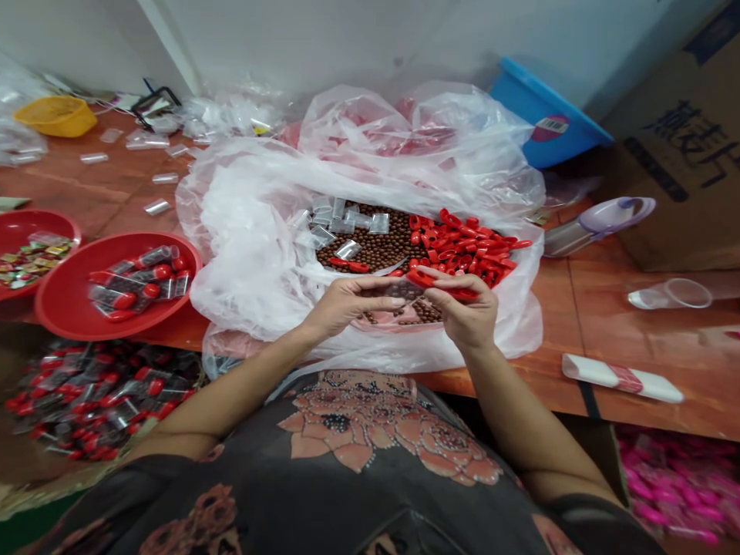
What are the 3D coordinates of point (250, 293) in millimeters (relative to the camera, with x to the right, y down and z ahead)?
(-176, 30, 339)

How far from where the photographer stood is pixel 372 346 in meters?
0.360

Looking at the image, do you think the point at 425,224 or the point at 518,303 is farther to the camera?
the point at 425,224

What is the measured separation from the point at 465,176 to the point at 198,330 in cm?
61.0

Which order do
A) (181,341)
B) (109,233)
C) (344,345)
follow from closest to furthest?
(344,345) < (181,341) < (109,233)

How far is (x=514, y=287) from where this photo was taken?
1.395 feet

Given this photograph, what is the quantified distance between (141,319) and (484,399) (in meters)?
0.569

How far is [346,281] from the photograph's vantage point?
0.921ft

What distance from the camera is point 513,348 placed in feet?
1.308

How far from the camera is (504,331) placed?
40.8cm

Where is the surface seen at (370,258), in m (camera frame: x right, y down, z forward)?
(-0.001, -0.051, 0.493)

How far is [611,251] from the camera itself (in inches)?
22.82

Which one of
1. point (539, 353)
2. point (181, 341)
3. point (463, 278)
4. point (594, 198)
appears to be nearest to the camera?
point (463, 278)

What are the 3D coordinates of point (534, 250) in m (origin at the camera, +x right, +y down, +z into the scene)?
(0.294, -0.064, 0.464)

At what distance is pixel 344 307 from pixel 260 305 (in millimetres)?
161

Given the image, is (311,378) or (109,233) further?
(109,233)

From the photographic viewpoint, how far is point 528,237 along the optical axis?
505 millimetres

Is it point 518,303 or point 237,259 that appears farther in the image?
point 518,303

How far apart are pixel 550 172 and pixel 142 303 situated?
100.5 cm

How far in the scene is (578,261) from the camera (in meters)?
0.556

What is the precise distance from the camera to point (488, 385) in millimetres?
300

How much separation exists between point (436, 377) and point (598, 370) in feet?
0.857

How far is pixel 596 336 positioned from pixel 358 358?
0.451 m
